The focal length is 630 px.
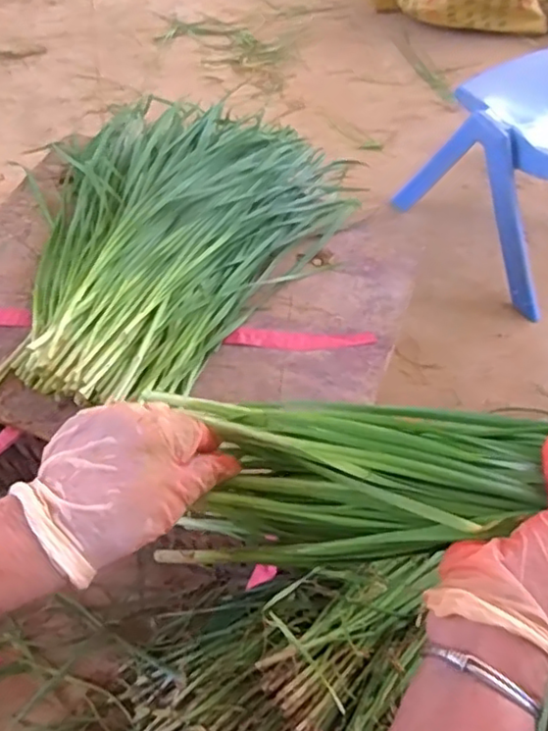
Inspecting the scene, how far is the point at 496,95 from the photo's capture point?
1049 mm

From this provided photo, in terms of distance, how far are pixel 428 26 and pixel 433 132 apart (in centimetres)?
43.9

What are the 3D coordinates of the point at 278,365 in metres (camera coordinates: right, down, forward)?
(0.005, -0.001, 0.621)

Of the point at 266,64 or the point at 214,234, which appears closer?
the point at 214,234

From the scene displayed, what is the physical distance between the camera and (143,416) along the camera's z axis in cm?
36.3

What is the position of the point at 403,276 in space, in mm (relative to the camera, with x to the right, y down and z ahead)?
(143, -99, 689)

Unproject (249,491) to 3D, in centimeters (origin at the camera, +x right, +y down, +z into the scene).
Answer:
(-1.6, 8.1, 41.2)

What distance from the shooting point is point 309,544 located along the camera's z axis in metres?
0.401

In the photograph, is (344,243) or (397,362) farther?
(397,362)

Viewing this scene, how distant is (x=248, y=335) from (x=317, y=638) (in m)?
0.317

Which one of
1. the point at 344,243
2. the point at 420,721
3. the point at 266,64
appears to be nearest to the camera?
the point at 420,721

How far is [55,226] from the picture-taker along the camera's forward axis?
692 mm

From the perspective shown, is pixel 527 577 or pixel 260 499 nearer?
pixel 527 577

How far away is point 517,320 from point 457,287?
0.366ft

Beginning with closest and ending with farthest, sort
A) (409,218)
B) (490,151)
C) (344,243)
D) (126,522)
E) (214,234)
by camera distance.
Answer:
(126,522), (214,234), (344,243), (490,151), (409,218)

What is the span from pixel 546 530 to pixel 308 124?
1142mm

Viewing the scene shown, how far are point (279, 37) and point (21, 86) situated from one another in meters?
0.622

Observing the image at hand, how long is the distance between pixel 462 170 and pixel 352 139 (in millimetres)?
235

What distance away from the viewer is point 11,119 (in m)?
1.265

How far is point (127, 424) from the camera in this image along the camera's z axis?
36.4cm

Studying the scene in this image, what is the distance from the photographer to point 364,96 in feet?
4.564

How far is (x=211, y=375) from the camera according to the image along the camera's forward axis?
609 mm

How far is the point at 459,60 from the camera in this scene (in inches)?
58.20
